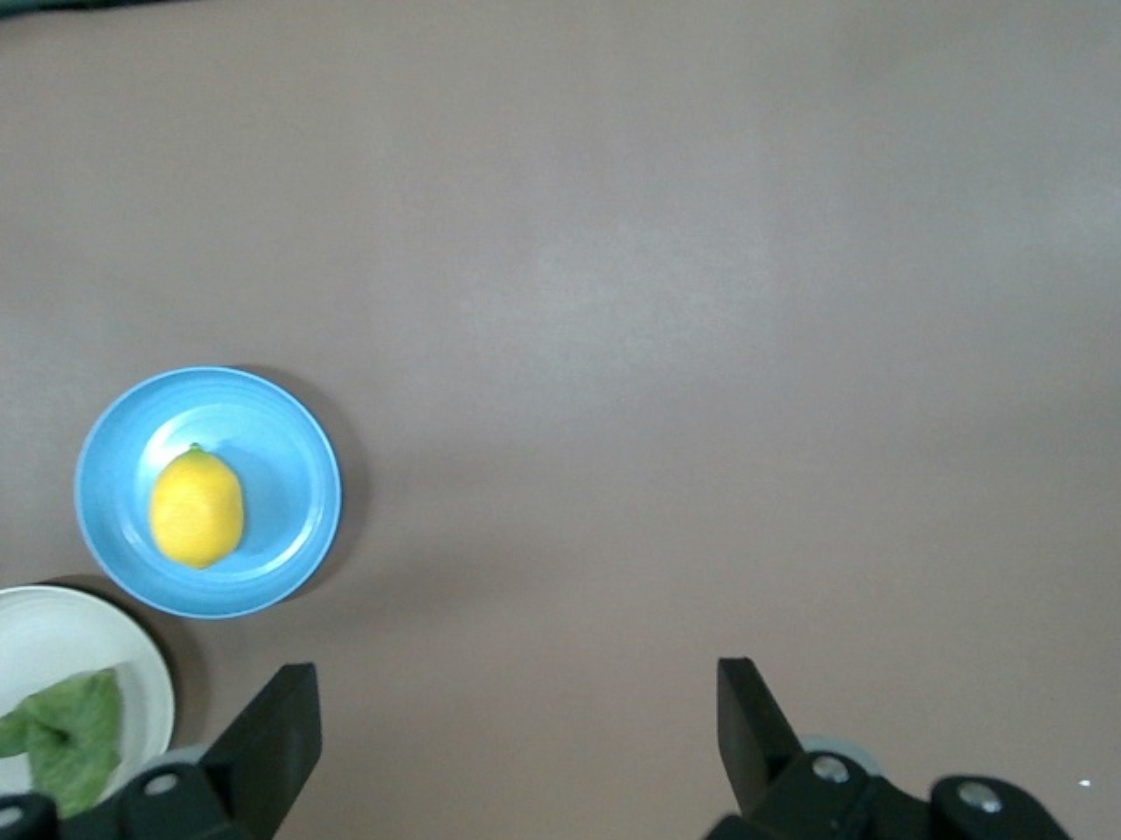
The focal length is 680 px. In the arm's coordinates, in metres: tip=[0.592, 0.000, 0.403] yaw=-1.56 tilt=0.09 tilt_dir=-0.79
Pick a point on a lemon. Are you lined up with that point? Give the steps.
Lemon: pixel (197, 517)
Spot straight below the gripper: (516, 468)
Error right in the picture ≈ -0.232 m
Error up in the picture ≈ -0.022 m
Picture right, in the arm's axes = (cos(yaw), sin(yaw)) = (cos(-1.56), sin(-1.56)) = (0.011, -1.000)
Picture up, in the arm's axes = (-sin(yaw), cos(yaw)) = (1.000, 0.011)
Move = error right * picture right + error up * picture up = -0.232 * (0.011, -1.000) + (-0.022) * (1.000, 0.011) = (-0.025, 0.232) m
Target = tip + move = (0.592, 0.000) + (-0.025, 0.232) = (0.567, 0.232) m
Distance to move = sqrt((-0.025)^2 + 0.232^2) = 0.233 m
Lined up (within 0.02 m)? 0.233 >= 0.02, so no
